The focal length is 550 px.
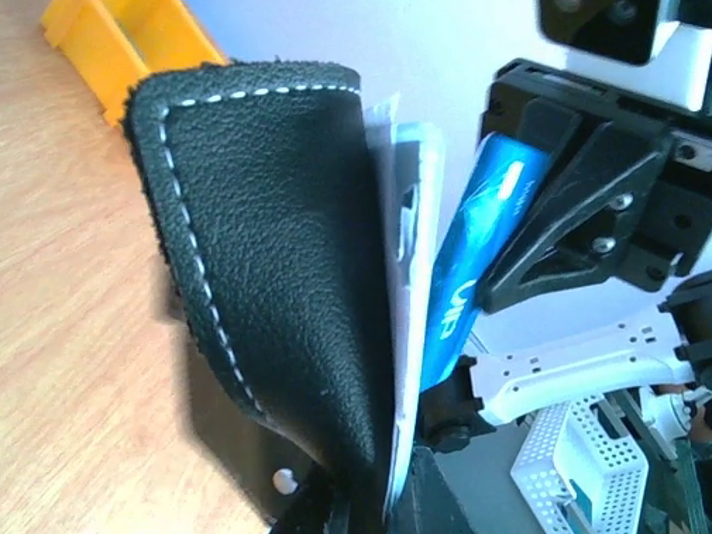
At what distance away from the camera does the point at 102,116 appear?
54.9 cm

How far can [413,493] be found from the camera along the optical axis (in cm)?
7.1

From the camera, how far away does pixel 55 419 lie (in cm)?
39.8

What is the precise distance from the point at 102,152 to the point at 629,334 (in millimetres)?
519

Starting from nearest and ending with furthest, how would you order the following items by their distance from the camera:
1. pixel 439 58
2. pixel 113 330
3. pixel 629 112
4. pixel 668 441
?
pixel 629 112, pixel 113 330, pixel 439 58, pixel 668 441

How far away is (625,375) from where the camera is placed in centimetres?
48.4

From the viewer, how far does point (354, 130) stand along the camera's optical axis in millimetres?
78

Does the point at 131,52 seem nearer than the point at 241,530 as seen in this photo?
No

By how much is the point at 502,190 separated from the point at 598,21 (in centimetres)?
7.1

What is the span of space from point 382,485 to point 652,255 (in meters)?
0.182

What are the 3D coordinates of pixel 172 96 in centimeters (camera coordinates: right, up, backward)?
(-2.1, 2.0, -6.4)

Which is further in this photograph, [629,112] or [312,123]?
[629,112]

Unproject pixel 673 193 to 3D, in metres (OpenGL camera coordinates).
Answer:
(0.119, 0.027, -0.203)

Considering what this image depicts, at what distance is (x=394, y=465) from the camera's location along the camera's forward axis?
75mm

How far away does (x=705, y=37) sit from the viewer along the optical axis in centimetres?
18.4

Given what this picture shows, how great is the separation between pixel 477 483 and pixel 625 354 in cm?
35.6

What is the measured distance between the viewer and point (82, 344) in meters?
0.437

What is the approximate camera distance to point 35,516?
0.363 m

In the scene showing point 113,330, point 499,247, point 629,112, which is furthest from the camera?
point 113,330

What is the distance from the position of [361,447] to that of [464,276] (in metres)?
0.103

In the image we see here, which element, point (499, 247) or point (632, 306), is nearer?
point (499, 247)

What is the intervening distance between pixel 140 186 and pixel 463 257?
0.458 m

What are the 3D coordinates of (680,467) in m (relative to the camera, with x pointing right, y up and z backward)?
(2.179, -1.344, -3.589)
